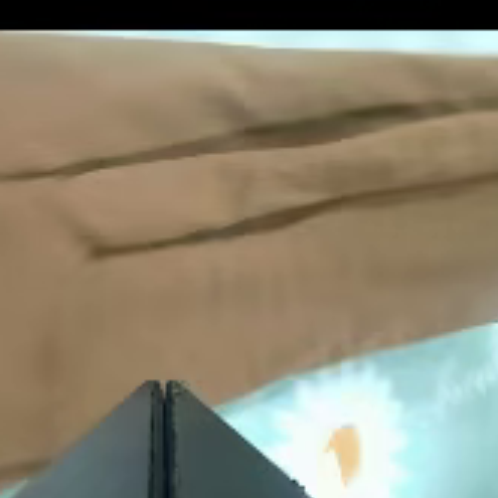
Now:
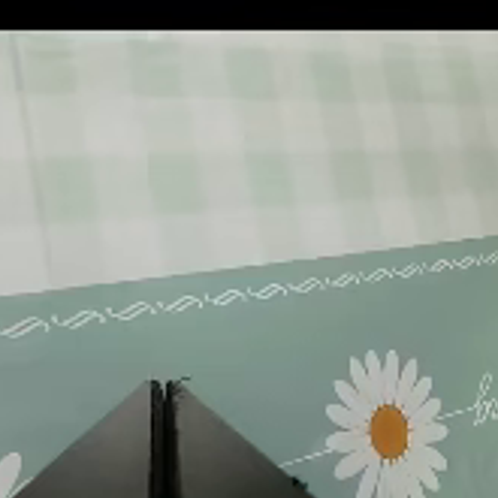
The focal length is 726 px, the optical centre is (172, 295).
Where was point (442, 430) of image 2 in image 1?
[399, 444]
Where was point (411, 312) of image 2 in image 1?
[361, 304]
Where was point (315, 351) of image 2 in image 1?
[247, 390]
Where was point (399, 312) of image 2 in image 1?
[347, 308]
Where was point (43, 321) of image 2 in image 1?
out of view
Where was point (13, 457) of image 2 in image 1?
out of view
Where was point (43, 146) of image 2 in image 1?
out of view
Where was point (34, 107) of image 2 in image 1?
out of view
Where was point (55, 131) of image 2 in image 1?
out of view
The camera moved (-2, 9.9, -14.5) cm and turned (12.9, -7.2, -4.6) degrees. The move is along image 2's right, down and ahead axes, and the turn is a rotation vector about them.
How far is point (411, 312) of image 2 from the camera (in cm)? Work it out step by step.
Match in image 1: (361, 304)
Lens distortion: small
With the camera's turn undone = (361, 304) rotated by (-12.9, 7.2, 4.6) degrees = (462, 495)
Disparity in y = 495 - 312 = 183 px
Pixels from centre = 495 - 295 = 200 px
Depth = (focal length * move down - pixels from centre * move ahead) / disparity = (726 * 9.9 - 200 * (-14.5)) / 183 = (7187.4 - (-2900)) / 183 = 10087.4 / 183 = 55.1 cm
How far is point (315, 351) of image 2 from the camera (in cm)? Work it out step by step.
Match in image 1: (247, 390)
Lens distortion: small
With the camera's turn undone = (247, 390) rotated by (-12.9, 7.2, 4.6) degrees = (333, 579)
Disparity in y = 579 - 351 = 228 px
Pixels from centre = 579 - 295 = 284 px
Depth = (focal length * move down - pixels from centre * move ahead) / disparity = (726 * 9.9 - 284 * (-14.5)) / 228 = (7187.4 - (-4118)) / 228 = 11305.4 / 228 = 49.6 cm
